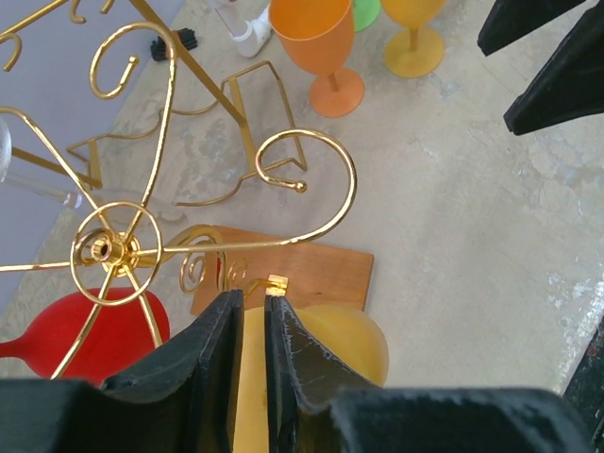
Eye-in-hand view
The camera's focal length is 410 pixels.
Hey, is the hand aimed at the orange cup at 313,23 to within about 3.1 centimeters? No
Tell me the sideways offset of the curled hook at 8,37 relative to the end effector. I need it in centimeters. 17.2 centimeters left
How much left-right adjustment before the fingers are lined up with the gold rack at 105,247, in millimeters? 82 millimeters left
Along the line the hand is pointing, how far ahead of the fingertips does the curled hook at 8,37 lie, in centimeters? ~19.8 centimeters
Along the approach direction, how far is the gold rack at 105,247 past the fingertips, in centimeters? ~5.6 centimeters
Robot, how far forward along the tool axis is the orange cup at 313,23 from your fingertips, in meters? ~0.385 meters
